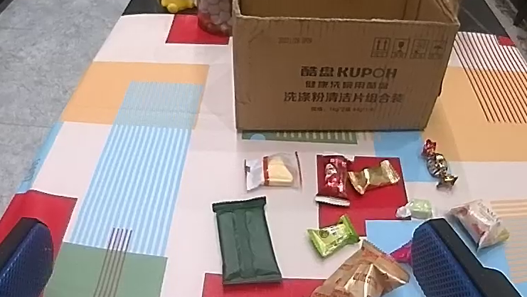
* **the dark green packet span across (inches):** 1.9
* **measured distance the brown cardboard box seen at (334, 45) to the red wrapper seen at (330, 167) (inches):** 5.0
